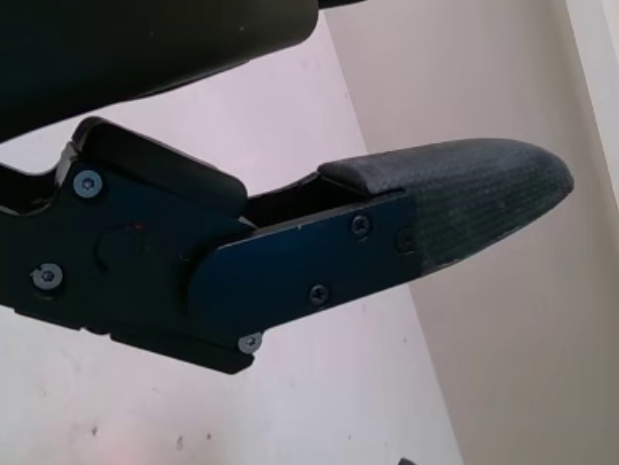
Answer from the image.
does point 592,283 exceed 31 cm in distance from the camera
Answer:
Yes.
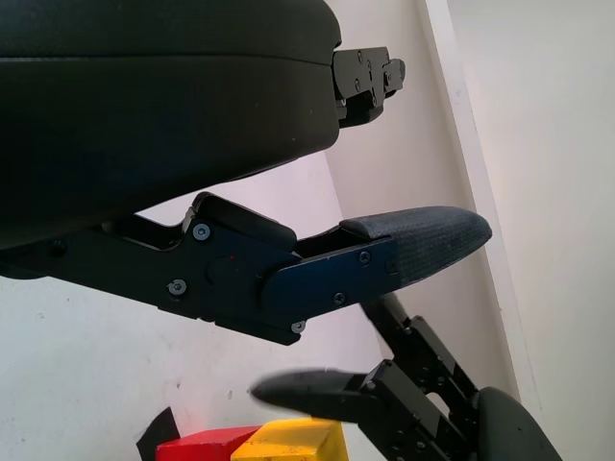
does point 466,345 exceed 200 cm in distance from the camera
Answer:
No.
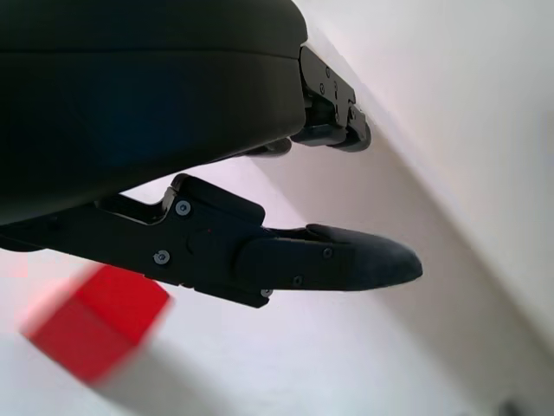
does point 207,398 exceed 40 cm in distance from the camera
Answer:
No.
